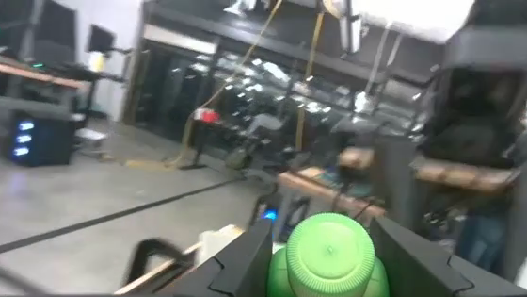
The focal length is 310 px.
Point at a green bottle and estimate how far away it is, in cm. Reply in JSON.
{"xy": [327, 279], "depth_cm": 7.8}
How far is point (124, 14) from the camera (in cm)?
441.2
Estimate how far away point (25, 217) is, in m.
2.116
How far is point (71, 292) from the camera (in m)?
1.605
